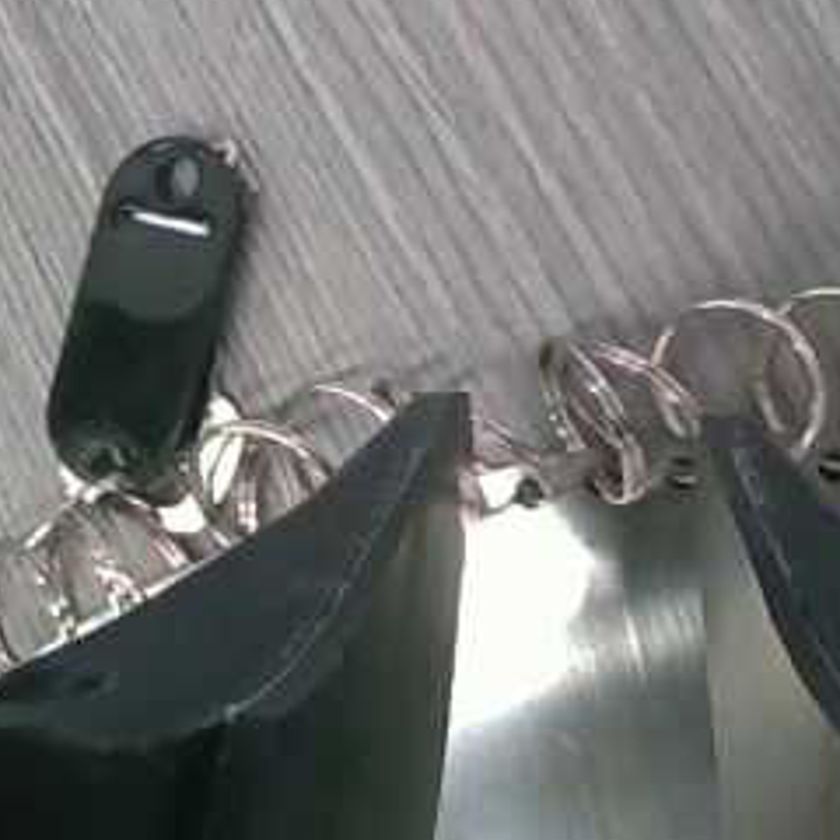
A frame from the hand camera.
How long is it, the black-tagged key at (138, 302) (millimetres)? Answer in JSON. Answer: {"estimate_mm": 47}
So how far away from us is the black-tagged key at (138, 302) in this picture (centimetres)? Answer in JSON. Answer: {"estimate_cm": 18}
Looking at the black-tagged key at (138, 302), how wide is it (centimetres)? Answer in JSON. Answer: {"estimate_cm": 2}
